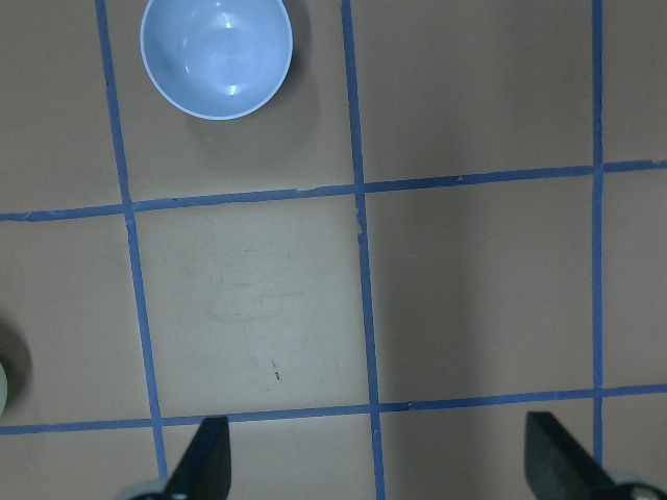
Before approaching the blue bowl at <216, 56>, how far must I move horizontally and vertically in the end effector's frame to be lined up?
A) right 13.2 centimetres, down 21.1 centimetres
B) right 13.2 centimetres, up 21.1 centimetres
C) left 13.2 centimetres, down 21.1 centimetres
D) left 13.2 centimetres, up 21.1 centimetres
D)
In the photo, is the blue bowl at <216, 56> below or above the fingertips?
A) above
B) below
A)
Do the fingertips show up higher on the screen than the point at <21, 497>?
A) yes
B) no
A)
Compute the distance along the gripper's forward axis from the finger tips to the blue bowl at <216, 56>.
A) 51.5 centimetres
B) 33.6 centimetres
B)
